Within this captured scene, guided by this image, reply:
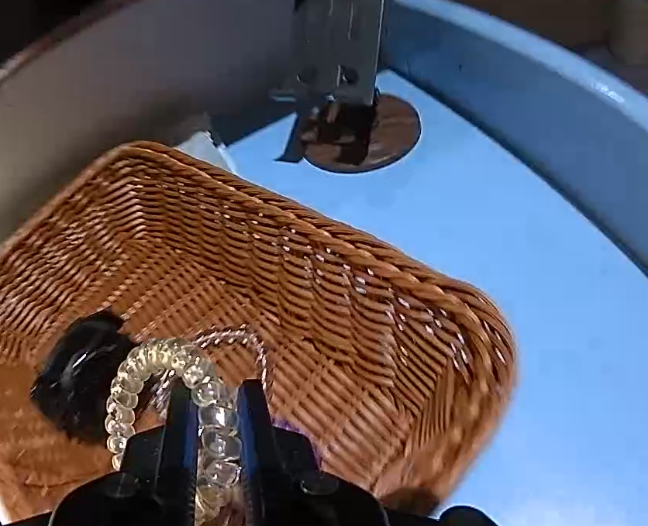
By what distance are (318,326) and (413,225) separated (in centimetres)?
10.0

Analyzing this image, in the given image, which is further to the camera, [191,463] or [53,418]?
[53,418]

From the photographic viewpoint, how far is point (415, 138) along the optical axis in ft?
1.10

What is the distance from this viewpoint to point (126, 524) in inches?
2.62

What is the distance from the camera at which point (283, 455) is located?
9.1 centimetres

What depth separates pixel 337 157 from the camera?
0.34m

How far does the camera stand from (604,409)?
19.4 cm

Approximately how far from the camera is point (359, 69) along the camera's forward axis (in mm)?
288

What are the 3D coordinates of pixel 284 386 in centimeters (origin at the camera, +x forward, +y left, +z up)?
(22.6, 1.8, -6.0)

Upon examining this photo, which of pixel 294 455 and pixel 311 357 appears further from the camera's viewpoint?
pixel 311 357

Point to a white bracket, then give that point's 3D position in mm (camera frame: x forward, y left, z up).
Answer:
[335, 52], at (295, -13, 138)

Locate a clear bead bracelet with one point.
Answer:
[166,368]

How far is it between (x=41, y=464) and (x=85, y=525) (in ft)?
0.55

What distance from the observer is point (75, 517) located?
6.2 cm

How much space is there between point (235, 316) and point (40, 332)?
5.76 inches

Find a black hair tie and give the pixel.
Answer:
(77, 376)

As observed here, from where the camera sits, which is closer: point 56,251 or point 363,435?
point 363,435

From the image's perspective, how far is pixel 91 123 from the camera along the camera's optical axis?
366 mm

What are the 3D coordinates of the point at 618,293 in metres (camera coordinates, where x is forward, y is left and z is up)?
(0.229, -0.166, -0.015)

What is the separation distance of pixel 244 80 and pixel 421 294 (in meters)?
0.31
